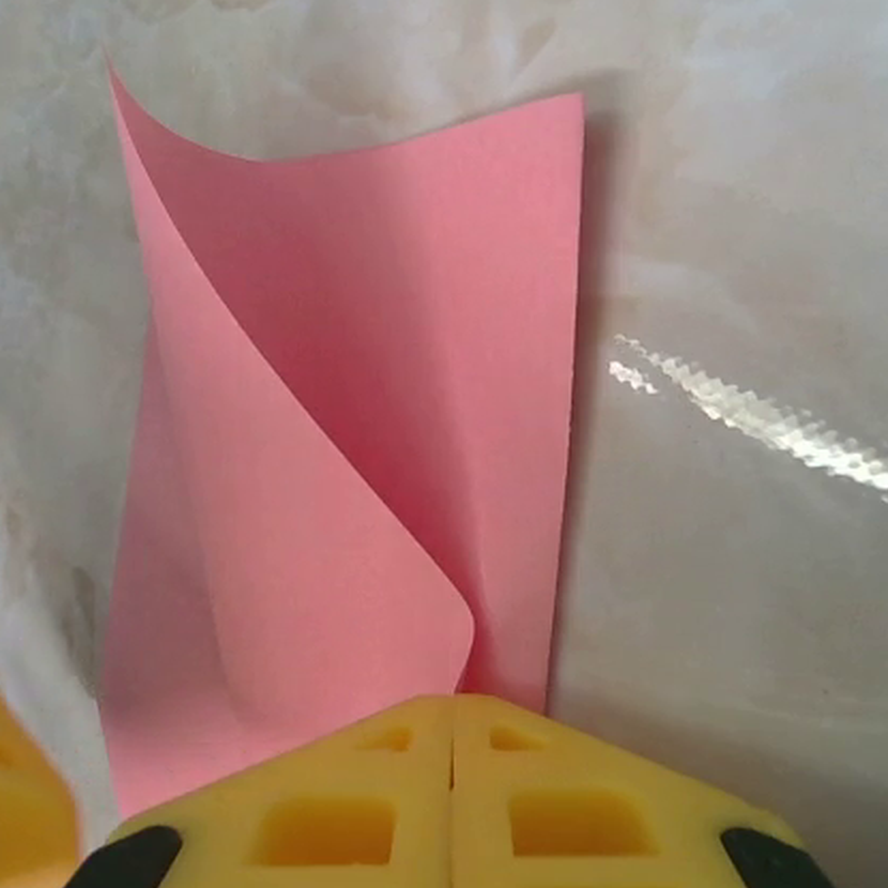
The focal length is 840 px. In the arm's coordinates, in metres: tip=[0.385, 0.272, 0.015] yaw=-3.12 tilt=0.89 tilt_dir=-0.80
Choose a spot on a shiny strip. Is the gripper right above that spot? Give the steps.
Shiny strip: pixel (814, 444)
Where the gripper would land: (487, 729)
Error right in the image ~ 0.039 m
Error up in the image ~ 0.030 m
Image right, in the arm's axes = (cos(yaw), sin(yaw)) = (cos(-3.12), sin(-3.12)) = (-1.000, -0.022)
Image up, in the arm's axes = (-sin(yaw), cos(yaw)) = (0.022, -1.000)
Move = error right * image right + error up * image up = 0.039 * (-1.000, -0.022) + 0.030 * (0.022, -1.000) = (-0.038, -0.031) m
Target = tip + move = (0.385, 0.272) + (-0.038, -0.031) = (0.347, 0.241) m
Length of the move = sqrt((-0.038)**2 + (-0.031)**2) = 0.049 m
Lined up (within 0.02 m)? 0.049 >= 0.02, so no
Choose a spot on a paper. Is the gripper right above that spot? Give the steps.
Paper: pixel (366, 433)
Where the gripper would land: (487, 729)
Error right in the image ~ -0.014 m
Error up in the image ~ 0.036 m
Image right, in the arm's axes = (cos(yaw), sin(yaw)) = (cos(-3.12), sin(-3.12)) = (-1.000, -0.022)
Image up, in the arm's axes = (-sin(yaw), cos(yaw)) = (0.022, -1.000)
Move = error right * image right + error up * image up = -0.014 * (-1.000, -0.022) + 0.036 * (0.022, -1.000) = (0.015, -0.036) m
Target = tip + move = (0.385, 0.272) + (0.015, -0.036) = (0.400, 0.236) m
Length of the move = sqrt(0.015**2 + (-0.036)**2) = 0.039 m
Lined up (within 0.02 m)? 0.039 >= 0.02, so no
